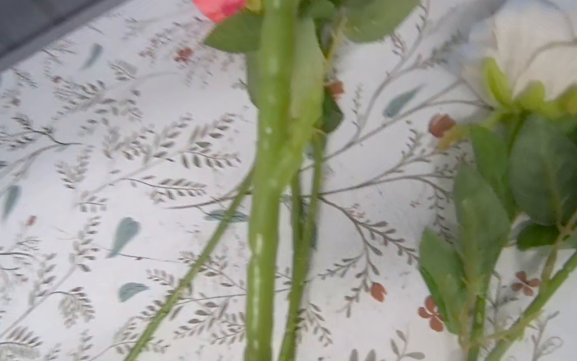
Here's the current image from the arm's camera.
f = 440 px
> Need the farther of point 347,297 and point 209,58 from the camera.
Point 209,58 is further.
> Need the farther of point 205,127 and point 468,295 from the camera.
Point 205,127 is further.
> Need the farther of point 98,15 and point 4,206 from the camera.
Point 98,15 is further.
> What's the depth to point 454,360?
That's 0.221 m.
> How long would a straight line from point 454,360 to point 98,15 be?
The distance is about 0.399 m.
